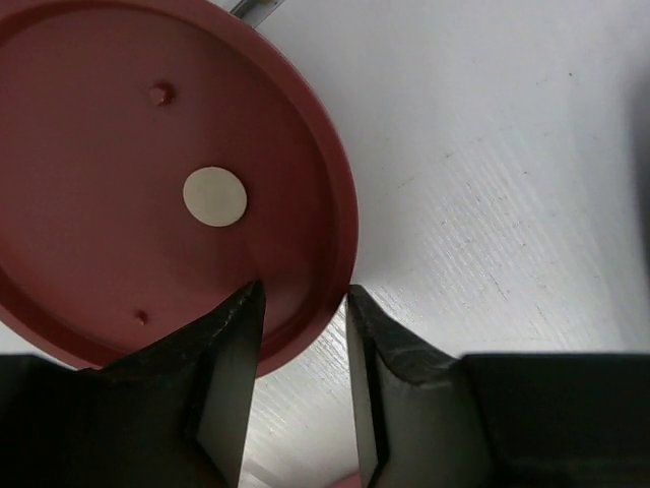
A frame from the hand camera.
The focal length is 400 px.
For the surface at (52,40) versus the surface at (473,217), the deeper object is the surface at (473,217).
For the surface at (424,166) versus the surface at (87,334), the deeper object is the surface at (87,334).
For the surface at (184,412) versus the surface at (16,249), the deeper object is the surface at (16,249).
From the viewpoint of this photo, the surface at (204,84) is 0.12 m away.
